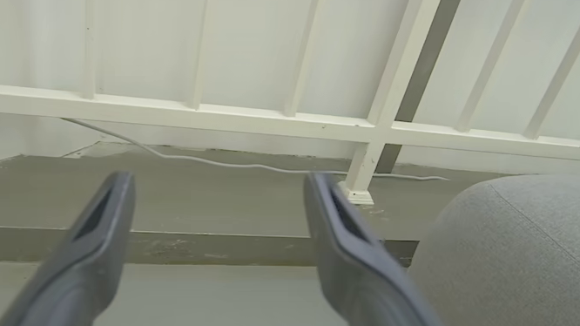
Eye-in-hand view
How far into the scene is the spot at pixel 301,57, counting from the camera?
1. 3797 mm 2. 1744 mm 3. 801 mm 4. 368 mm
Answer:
3
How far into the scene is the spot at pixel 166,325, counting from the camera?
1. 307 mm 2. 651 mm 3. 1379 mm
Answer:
2
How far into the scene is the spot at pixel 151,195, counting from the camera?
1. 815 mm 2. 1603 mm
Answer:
1
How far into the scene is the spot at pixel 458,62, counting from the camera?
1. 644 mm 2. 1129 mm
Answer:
2
